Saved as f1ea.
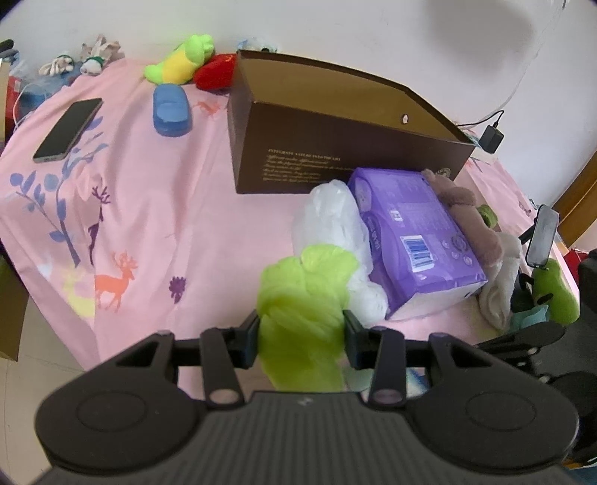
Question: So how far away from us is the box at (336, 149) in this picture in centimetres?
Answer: 25.9 centimeters

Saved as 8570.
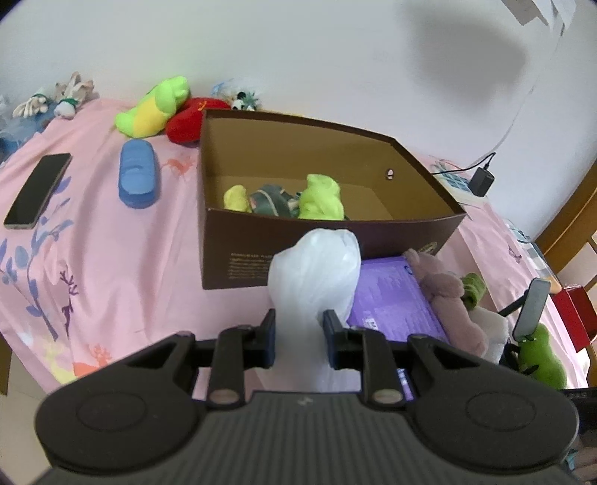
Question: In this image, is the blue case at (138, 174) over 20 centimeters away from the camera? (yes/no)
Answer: yes

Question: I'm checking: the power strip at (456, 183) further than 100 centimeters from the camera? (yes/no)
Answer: no

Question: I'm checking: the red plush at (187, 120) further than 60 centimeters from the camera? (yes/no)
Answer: no

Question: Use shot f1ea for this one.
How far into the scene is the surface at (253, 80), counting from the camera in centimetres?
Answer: 35.6 centimeters

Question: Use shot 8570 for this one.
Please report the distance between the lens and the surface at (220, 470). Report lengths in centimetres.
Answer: 3.6 centimeters

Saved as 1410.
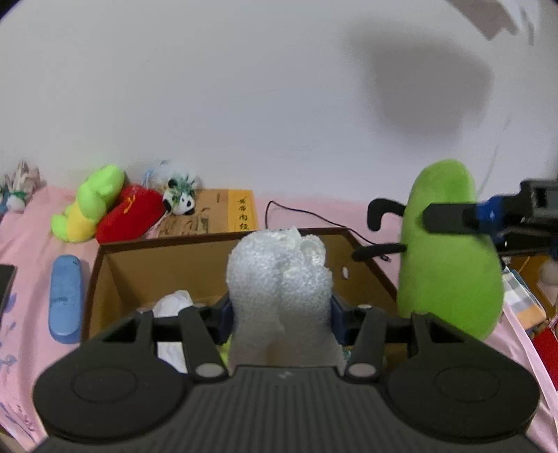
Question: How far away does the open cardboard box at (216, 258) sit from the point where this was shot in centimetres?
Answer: 30.0 centimeters

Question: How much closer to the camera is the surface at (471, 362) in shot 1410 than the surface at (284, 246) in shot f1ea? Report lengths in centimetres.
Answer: 20.8 centimeters

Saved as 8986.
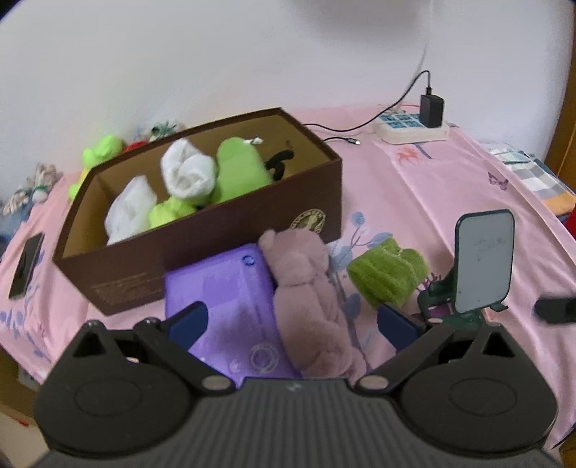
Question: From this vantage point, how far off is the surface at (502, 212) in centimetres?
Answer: 16.7 centimeters

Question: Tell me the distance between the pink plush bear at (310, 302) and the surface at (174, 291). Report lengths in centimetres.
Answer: 12.2 centimeters

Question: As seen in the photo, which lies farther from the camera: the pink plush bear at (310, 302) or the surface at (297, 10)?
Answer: the surface at (297, 10)

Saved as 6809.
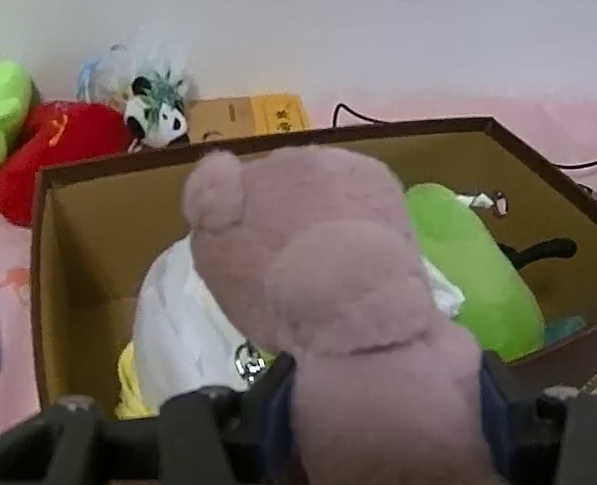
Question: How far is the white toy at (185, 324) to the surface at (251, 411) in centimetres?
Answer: 19.3 centimeters

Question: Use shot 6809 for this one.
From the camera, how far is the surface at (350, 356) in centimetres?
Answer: 11.6 centimeters

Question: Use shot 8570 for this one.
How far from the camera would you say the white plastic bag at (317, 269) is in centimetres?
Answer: 13.7 centimeters

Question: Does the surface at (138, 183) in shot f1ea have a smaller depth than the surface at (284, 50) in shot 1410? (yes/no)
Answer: yes

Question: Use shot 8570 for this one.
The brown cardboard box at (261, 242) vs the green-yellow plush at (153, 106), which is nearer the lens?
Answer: the brown cardboard box

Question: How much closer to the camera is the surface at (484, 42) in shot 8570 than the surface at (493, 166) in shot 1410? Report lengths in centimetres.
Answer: 18.0 centimeters

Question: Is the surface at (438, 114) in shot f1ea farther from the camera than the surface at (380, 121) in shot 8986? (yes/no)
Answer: no

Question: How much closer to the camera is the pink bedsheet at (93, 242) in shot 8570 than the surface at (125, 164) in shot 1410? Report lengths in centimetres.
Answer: 19.5 centimeters

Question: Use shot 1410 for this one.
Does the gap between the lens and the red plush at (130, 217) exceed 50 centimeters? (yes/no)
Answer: no

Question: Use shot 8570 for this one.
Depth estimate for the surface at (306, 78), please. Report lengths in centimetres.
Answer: 54.9 centimeters

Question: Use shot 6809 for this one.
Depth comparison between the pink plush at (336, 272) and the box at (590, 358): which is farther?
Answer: the box

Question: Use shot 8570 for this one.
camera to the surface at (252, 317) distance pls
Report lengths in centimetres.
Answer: 26.0 centimeters

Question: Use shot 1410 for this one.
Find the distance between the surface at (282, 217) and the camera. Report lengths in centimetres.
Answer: 53.2 centimeters

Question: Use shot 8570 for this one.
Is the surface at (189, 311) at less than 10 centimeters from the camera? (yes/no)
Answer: no

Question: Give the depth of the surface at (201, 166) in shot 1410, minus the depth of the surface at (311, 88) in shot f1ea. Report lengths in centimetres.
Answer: 10.6 centimeters

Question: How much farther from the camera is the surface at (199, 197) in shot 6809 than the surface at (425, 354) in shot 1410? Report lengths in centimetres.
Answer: 8.4 centimeters

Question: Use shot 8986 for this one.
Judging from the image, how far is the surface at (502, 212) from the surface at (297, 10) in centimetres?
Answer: 57.9 centimeters

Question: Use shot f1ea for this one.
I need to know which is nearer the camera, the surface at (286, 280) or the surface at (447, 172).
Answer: the surface at (286, 280)

